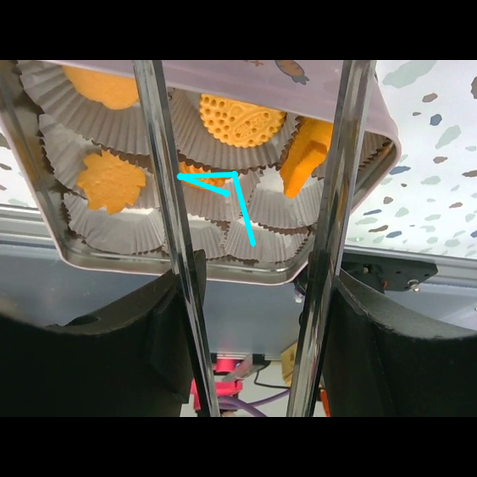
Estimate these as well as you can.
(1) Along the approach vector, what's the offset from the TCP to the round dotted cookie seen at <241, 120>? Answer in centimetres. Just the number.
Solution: 7.8
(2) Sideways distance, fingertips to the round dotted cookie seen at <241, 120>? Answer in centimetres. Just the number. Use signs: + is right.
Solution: -0.9
